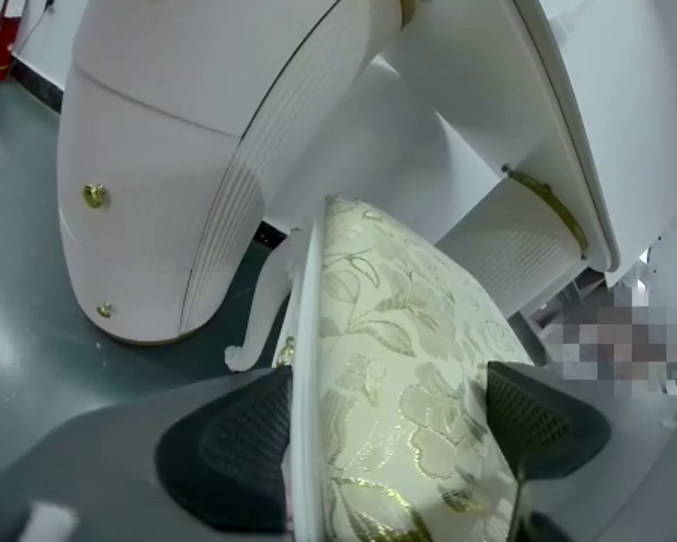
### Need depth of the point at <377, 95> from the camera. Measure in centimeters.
~54.9 centimeters

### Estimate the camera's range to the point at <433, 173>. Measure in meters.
~0.669 meters

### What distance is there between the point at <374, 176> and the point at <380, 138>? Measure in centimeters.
~12.7 centimeters

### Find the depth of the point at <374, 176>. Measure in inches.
~28.3 inches

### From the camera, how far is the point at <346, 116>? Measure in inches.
~23.8 inches

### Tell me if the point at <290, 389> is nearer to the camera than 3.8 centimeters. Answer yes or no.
no

